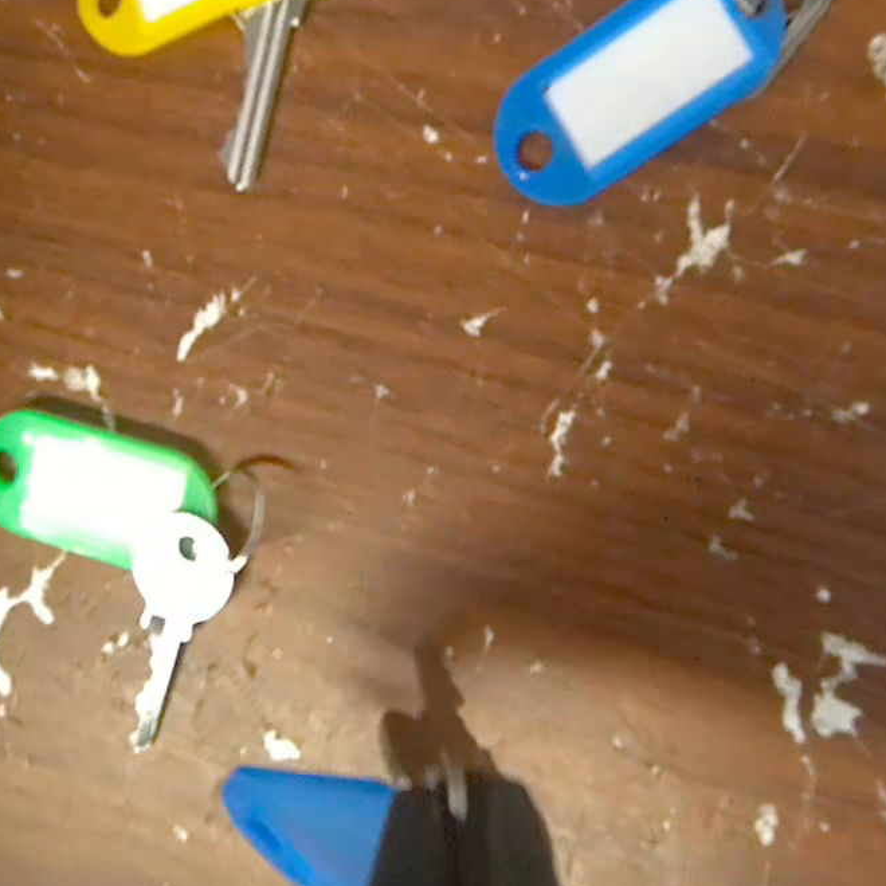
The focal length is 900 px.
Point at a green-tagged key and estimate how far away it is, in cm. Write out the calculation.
Position in the image: (79, 487)
Endpoints: (76, 554), (112, 430)
Apparent size = √((112 − 76)² + (554 − 430)²) = 129 px
True size ≈ 2.3 cm
Depth = focal length × true size / apparent size = 900 × 2.3 / 129 = 16.0 cm
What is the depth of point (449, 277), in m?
0.155
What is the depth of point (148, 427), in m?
0.167
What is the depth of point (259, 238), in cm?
16.3
